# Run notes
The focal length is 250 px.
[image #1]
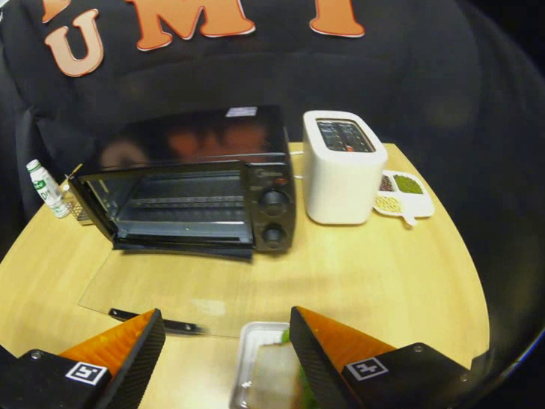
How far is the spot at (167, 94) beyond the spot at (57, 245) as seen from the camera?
~24.7cm
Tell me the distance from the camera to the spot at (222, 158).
~26.7cm
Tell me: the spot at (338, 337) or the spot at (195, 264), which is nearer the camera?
the spot at (338, 337)
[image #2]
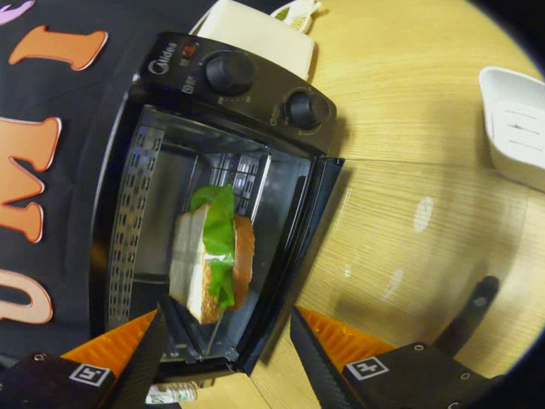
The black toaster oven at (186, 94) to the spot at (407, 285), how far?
~20.3cm
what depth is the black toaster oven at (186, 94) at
~12.0cm
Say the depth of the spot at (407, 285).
~15.1cm
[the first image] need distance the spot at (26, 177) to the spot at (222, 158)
~98.0cm
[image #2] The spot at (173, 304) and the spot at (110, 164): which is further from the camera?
the spot at (173, 304)
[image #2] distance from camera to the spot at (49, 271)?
~43.8cm
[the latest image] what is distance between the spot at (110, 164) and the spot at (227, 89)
~8.3cm
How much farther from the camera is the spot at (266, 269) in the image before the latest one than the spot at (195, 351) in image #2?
17.1cm
